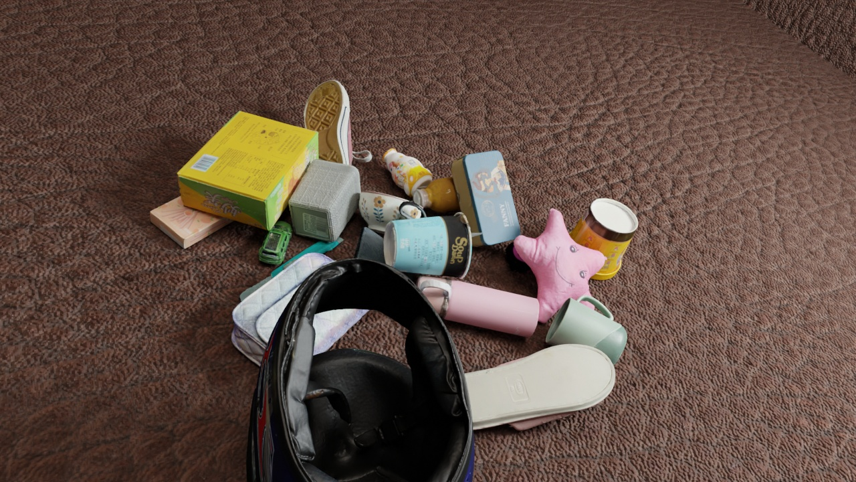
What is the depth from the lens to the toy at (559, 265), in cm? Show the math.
Edges: (538, 314), (606, 259)
Actual span across the line of sight: about 15.2 cm
Span in the image = sqrt((606 - 538)^2 + (314 - 259)^2) = 87 px
Focal length: about 610 px
Distance = focal length * actual span / span in the image = 610 * 15.2 / 87 = 106.6 cm
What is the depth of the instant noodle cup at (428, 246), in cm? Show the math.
Edges: (383, 245), (472, 245)
Actual span across the line of sight: about 14.2 cm
Span in the image = 472 - 383 = 89 px
Distance = focal length * actual span / span in the image = 610 * 14.2 / 89 = 97.3 cm
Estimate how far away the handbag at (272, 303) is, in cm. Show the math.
Edges: (231, 338), (333, 260)
Actual span across the line of sight: about 18.8 cm
Span in the image = sqrt((333 - 231)^2 + (338 - 260)^2) = 128 px
Distance = focal length * actual span / span in the image = 610 * 18.8 / 128 = 89.6 cm
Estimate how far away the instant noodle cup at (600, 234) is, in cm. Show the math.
Edges: (636, 215), (591, 277)
Actual span across the line of sight: about 14.3 cm
Span in the image = sqrt((636 - 591)^2 + (277 - 215)^2) = 77 px
Distance = focal length * actual span / span in the image = 610 * 14.3 / 77 = 113.3 cm
